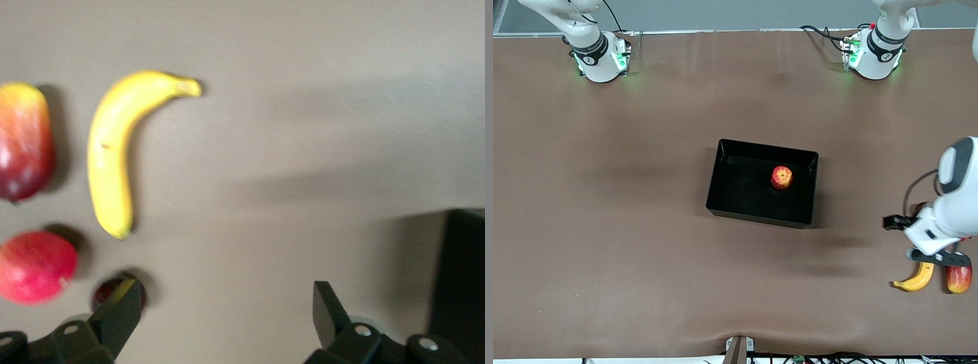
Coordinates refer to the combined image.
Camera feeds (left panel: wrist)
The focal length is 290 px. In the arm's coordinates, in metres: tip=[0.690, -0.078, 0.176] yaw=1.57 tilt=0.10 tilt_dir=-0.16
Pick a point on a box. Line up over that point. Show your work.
Box: pixel (462, 288)
Spot straight below the gripper: (238, 210)
Error right in the picture ≈ 0.238 m
Error up in the picture ≈ -0.079 m
Picture right, in the arm's axes = (cos(yaw), sin(yaw)) = (cos(1.57), sin(1.57)) = (0.001, 1.000)
Picture up, in the arm's axes = (-sin(yaw), cos(yaw)) = (-1.000, 0.001)
Move = error right × picture right + error up × picture up = 0.238 × (0.001, 1.000) + (-0.079) × (-1.000, 0.001) = (0.079, 0.238) m
Goal = tip + move = (0.690, -0.078) + (0.079, 0.238) = (0.769, 0.160) m
Length of the move = √(0.079² + 0.238²) = 0.251 m
Lined up to begin with (within 0.02 m)? 0.251 ≥ 0.02, so no
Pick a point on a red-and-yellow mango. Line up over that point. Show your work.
Red-and-yellow mango: pixel (23, 140)
Spot straight below the gripper: (238, 210)
Error right in the picture ≈ -0.202 m
Error up in the picture ≈ 0.088 m
Picture right, in the arm's axes = (cos(yaw), sin(yaw)) = (cos(1.57), sin(1.57)) = (0.001, 1.000)
Picture up, in the arm's axes = (-sin(yaw), cos(yaw)) = (-1.000, 0.001)
Move = error right × picture right + error up × picture up = -0.202 × (0.001, 1.000) + 0.088 × (-1.000, 0.001) = (-0.088, -0.202) m
Goal = tip + move = (0.690, -0.078) + (-0.088, -0.202) = (0.602, -0.280) m
Length of the move = √((-0.088)² + (-0.202)²) = 0.220 m
Lined up to begin with (within 0.02 m)? 0.220 ≥ 0.02, so no
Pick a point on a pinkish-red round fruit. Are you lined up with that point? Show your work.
Pinkish-red round fruit: pixel (34, 265)
Spot straight below the gripper: (238, 210)
Error right in the picture ≈ -0.206 m
Error up in the picture ≈ -0.037 m
Picture right, in the arm's axes = (cos(yaw), sin(yaw)) = (cos(1.57), sin(1.57)) = (0.001, 1.000)
Picture up, in the arm's axes = (-sin(yaw), cos(yaw)) = (-1.000, 0.001)
Move = error right × picture right + error up × picture up = -0.206 × (0.001, 1.000) + (-0.037) × (-1.000, 0.001) = (0.037, -0.206) m
Goal = tip + move = (0.690, -0.078) + (0.037, -0.206) = (0.727, -0.284) m
Length of the move = √(0.037² + (-0.206)²) = 0.209 m
Lined up (within 0.02 m)? 0.209 ≥ 0.02, so no
